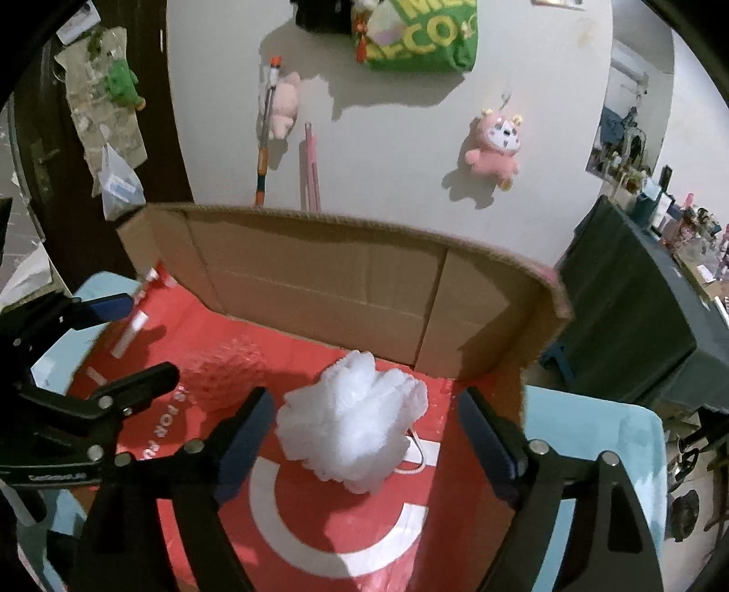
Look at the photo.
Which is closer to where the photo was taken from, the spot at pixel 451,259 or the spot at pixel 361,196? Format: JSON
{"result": "spot at pixel 451,259"}

